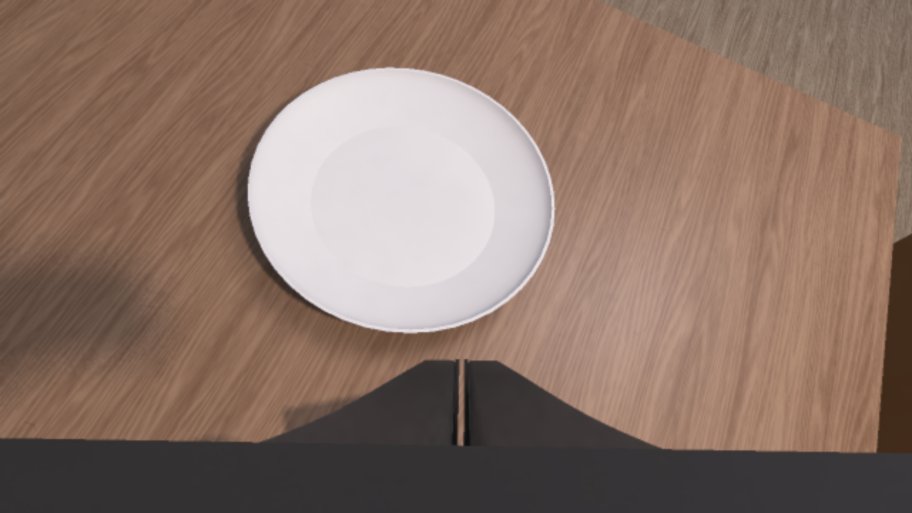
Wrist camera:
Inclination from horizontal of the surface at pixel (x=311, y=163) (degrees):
21 deg
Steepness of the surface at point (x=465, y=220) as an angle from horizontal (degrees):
0 deg
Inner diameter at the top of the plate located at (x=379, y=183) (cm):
25.5 centimeters
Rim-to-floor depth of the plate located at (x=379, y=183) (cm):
2.6 centimeters
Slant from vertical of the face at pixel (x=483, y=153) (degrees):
68 deg
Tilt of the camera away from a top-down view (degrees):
27 deg
